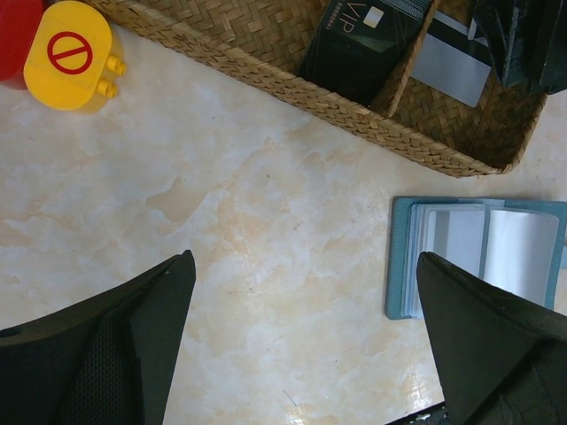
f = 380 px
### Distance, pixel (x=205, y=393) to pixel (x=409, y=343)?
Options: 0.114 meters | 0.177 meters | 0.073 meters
0.177 meters

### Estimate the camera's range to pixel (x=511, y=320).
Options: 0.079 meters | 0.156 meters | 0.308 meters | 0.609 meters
0.079 meters

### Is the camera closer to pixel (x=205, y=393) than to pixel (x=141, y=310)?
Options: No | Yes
No

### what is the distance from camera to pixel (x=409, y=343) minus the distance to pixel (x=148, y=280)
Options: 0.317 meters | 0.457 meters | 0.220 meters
0.220 meters

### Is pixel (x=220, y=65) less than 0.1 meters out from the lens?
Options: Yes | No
No

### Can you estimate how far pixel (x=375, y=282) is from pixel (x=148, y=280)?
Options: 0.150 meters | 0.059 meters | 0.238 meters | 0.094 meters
0.238 meters

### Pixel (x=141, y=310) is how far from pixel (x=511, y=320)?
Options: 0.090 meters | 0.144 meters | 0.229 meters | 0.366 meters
0.090 meters

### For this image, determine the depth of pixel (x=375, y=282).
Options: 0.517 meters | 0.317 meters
0.317 meters

